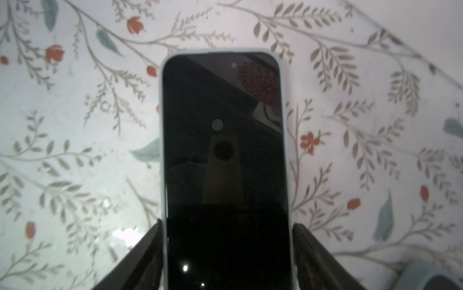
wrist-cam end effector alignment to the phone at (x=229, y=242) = left: 0.001 meters and down: 0.004 meters
